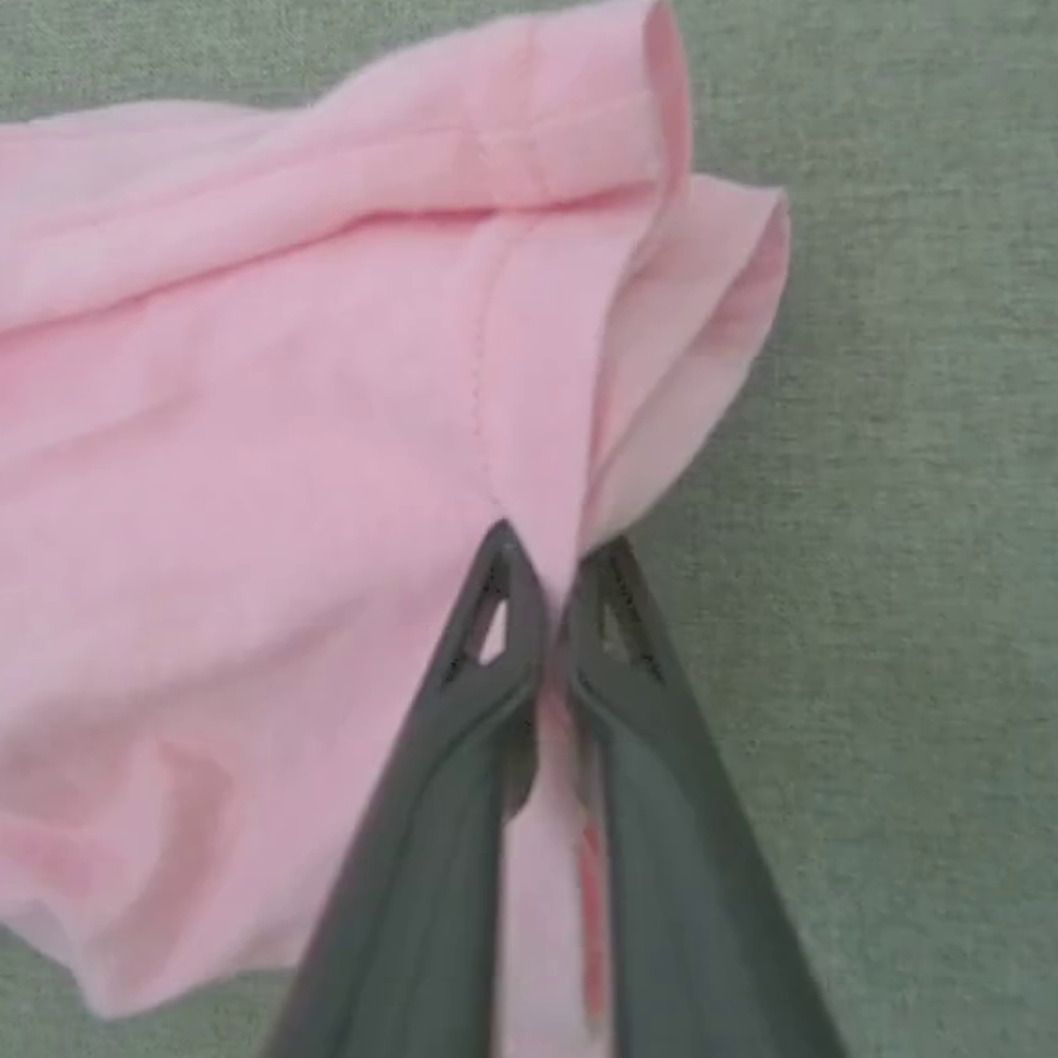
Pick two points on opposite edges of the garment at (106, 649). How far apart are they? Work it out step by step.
Physical size ≈ 15.8 cm
Opposite edges: (30, 123), (157, 1000)
Size in pixels = √((157 − 30)² + (1000 − 123)²) = 886 px
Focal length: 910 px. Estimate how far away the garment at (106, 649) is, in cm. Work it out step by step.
Distance = focal length × physical size ÷ size in pixels = 910 × 15.8 ÷ 886 = 16.2 cm
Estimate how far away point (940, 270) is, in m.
0.15
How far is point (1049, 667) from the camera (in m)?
0.14
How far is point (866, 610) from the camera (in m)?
0.14
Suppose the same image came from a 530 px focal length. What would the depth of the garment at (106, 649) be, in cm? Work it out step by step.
Distance = focal length × physical size ÷ size in pixels = 530 × 15.8 ÷ 886 = 9.5 cm
